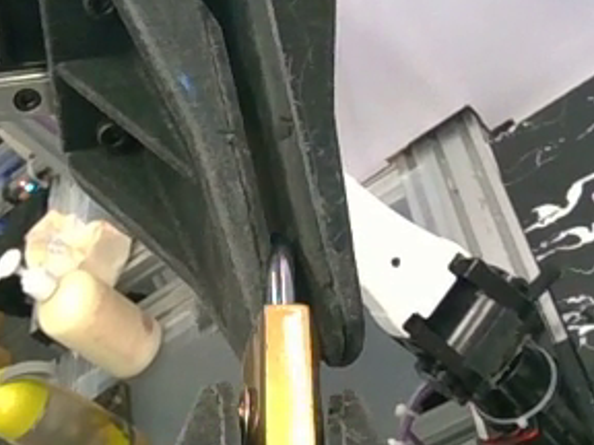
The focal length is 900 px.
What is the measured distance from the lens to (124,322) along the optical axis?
3.072 ft

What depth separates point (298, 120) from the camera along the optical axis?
5.81 inches

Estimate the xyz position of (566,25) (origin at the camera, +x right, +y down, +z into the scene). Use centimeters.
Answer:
(24.0, -17.4, 81.2)

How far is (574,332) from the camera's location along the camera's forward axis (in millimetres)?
654

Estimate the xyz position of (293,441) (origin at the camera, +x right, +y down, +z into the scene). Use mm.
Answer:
(0, 29, 115)

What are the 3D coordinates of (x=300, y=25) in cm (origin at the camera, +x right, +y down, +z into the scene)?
(0.1, -3.2, 15.2)

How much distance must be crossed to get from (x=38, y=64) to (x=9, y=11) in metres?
0.012

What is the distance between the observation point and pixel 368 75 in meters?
0.839

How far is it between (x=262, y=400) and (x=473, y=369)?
43.9cm

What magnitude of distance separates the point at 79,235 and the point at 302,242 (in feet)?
3.042

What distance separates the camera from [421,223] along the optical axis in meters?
0.828

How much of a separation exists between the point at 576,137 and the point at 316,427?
70.0cm

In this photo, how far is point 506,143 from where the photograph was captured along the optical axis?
81.8cm

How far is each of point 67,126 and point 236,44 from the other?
5.2 cm

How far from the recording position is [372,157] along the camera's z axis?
0.904 metres

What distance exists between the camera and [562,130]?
783 mm

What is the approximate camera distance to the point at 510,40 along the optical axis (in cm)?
82.0

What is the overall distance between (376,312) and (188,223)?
1.261ft
